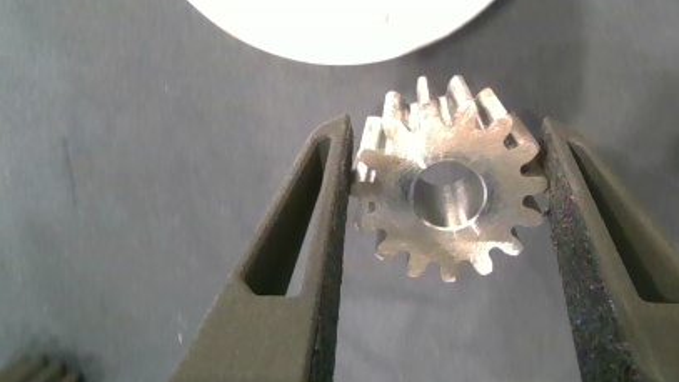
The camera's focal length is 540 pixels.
Tell me if pixel column 392, row 326 is nearer to the camera than 400 mm. Format: JSON
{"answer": true}
The planetary gear at column 447, row 192 is how far from the camera? Report lengths in mm. Roughly is fine. Format: JSON
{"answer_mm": 124}
I want the depth gap: how far behind pixel column 344, row 130 is pixel column 528, row 379? Report lengths in mm. Roughly is fine. Format: JSON
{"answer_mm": 88}
Distance, pixel column 417, row 241 to the planetary gear at column 447, row 192? Report lengths in mm. Roughly is fine. Format: JSON
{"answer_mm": 15}
Give me the depth of pixel column 417, row 241. Report lengths in mm. Roughly is fine. Format: JSON
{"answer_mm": 117}
